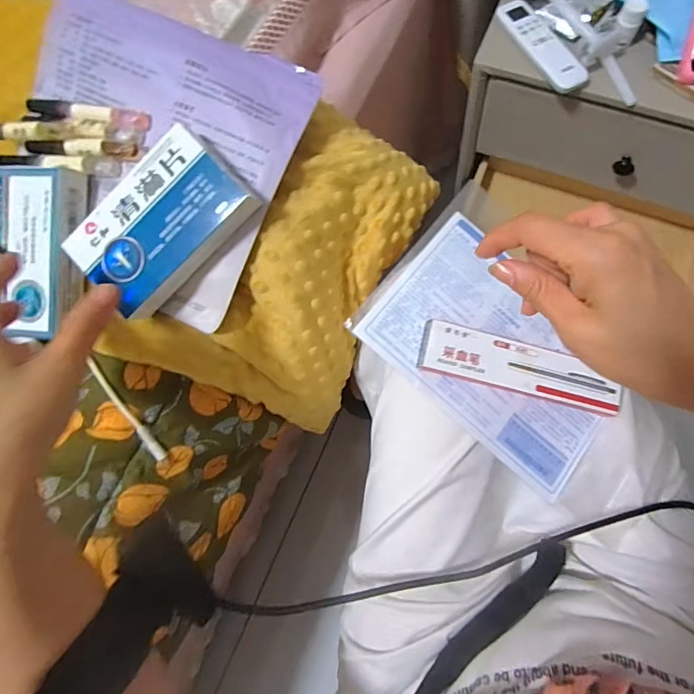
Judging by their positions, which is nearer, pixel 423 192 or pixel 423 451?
pixel 423 451

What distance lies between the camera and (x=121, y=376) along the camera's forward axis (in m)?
0.403

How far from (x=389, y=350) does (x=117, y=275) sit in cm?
21.7

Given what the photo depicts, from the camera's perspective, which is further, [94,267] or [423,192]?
[423,192]

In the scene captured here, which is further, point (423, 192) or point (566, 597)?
point (423, 192)

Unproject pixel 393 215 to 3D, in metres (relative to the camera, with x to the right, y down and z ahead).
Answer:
(0.047, -0.130, 0.418)

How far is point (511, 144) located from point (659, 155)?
0.295 m

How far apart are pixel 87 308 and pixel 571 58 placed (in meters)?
0.529

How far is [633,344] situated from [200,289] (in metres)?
0.321

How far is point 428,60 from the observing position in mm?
624

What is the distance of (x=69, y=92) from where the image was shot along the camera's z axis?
38.0cm

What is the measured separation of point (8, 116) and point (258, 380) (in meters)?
0.323

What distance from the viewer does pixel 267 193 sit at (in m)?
0.357

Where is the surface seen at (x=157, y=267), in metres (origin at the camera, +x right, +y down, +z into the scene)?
(-0.143, -0.064, 0.354)

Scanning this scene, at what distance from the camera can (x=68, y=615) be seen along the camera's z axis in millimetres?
259

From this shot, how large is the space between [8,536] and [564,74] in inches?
23.20

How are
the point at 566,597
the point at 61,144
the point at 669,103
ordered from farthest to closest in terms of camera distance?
1. the point at 669,103
2. the point at 61,144
3. the point at 566,597

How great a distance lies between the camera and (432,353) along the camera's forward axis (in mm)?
329

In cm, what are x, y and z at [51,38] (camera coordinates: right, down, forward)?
(-24.0, -25.4, 36.4)

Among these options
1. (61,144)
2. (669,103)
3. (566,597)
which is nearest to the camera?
(566,597)

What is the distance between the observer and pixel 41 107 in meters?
0.386

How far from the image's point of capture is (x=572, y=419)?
0.357 meters

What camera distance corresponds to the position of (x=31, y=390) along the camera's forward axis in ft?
0.819
